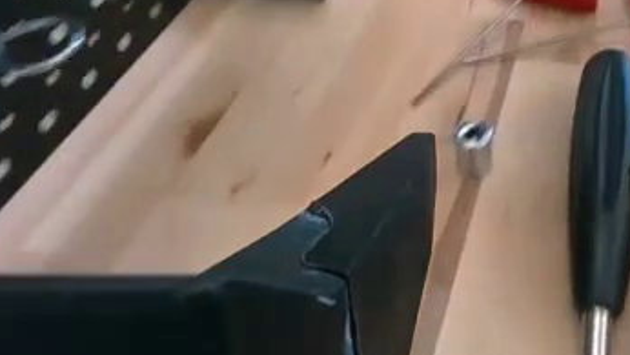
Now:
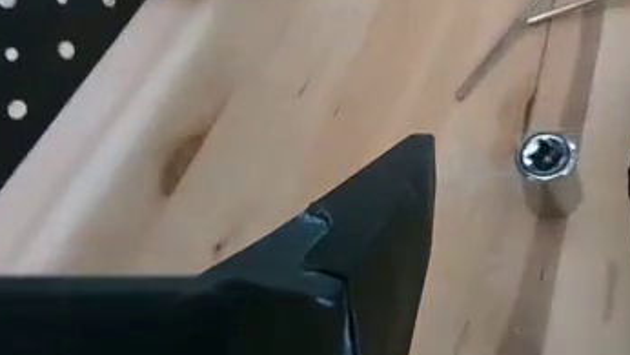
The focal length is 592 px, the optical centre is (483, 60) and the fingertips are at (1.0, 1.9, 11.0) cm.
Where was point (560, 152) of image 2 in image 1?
[482, 133]
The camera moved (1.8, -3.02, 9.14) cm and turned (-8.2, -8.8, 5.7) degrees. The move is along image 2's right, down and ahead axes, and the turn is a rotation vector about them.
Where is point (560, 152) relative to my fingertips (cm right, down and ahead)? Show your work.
Same point in image 1: (482, 133)
Lens distortion: small
Corrected for the turn = (482, 133) rotated by (8.2, 8.8, -5.7) degrees = (576, 43)
Shift in y = 43 - 152 = -109 px
Pixels from centre = 43 - 60 = -17 px
Depth = (focal length * move down - pixels from centre * move ahead) / shift = (592 * (-3.02) - (-17) * 9.14) / (-109) = (-1787.84 - (-155.38)) / (-109) = -1632.46 / (-109) = 15.0 cm
Right of the camera = (x - centre x) * depth / focal length = (560 - 483) * 15.0 / 592 = 2.0 cm
Down from the camera = (y - centre y) * depth / focal length = (152 - 60) * 15.0 / 592 = 2.3 cm
From the fingertips = (right, down, depth) - fingertips = (2.0, 2.3, 15.0) - (1.0, 1.9, 11.0) = (1.0, 0.4, 4.0) cm
Between the fingers? no
